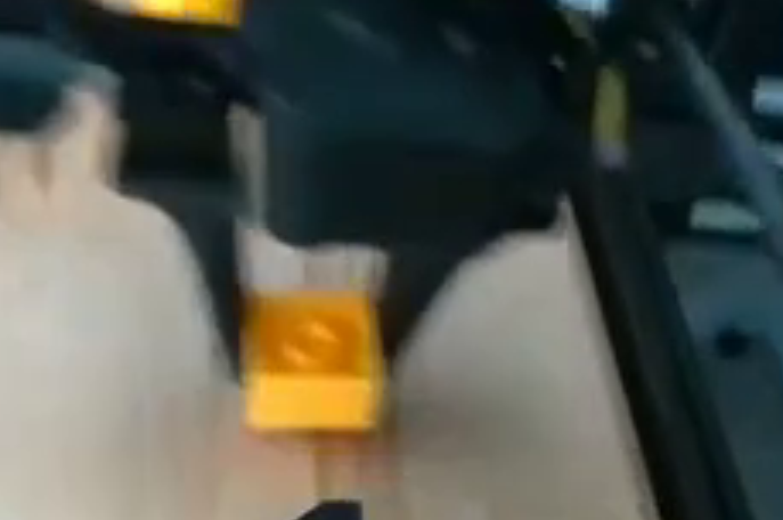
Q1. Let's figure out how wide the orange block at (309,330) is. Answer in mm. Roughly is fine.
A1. 35 millimetres.

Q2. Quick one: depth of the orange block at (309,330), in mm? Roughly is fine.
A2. 293 millimetres.

